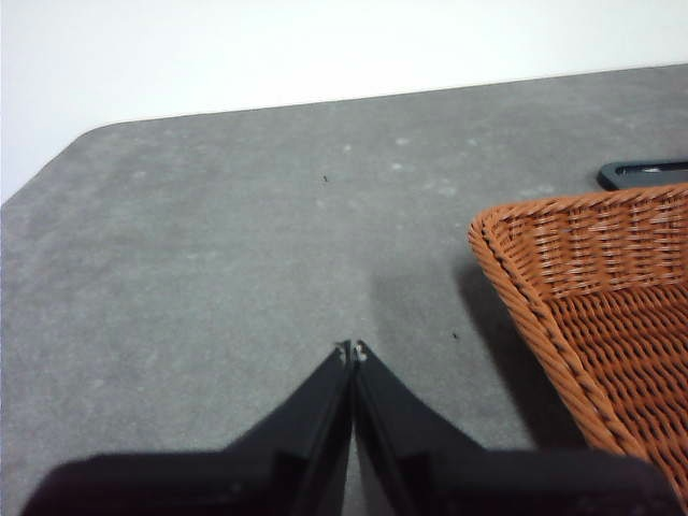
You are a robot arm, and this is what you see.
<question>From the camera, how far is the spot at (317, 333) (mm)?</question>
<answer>313</answer>
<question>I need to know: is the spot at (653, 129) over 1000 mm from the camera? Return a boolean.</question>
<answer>false</answer>
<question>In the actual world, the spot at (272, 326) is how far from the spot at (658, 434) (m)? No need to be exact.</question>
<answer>0.22</answer>
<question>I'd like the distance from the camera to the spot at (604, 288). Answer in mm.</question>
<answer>311</answer>
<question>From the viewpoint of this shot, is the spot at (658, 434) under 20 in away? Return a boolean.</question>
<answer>true</answer>
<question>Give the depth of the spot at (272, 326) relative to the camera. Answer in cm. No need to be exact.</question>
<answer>32</answer>
